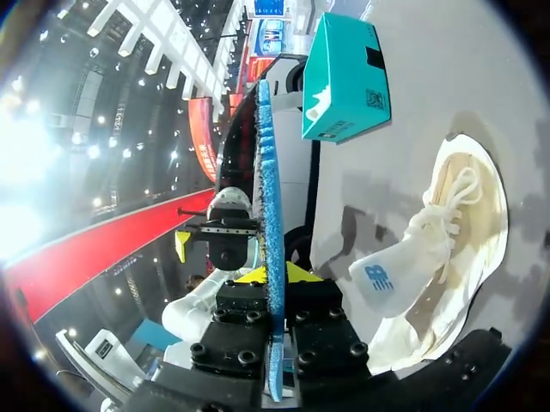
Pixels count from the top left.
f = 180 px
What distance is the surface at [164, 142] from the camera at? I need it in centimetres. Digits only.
476.1

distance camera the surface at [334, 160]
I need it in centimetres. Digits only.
68.9

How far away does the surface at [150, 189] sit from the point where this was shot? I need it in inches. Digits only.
178.2

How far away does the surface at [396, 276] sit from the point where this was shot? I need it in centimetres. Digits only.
10.9

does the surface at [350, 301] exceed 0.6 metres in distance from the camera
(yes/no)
No.

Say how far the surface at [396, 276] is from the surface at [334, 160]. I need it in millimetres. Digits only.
630

